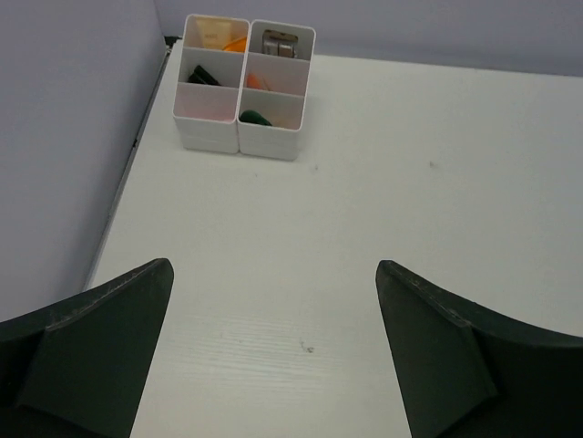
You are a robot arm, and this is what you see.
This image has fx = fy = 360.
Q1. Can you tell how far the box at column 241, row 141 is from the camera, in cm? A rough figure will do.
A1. About 54 centimeters

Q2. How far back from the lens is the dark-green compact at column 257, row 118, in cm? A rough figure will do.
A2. About 53 centimeters

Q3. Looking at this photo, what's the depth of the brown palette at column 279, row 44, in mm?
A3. About 508 millimeters

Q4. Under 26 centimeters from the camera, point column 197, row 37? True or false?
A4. False

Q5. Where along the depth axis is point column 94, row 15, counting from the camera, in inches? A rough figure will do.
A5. About 19 inches

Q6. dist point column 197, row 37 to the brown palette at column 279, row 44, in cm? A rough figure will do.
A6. About 12 centimeters

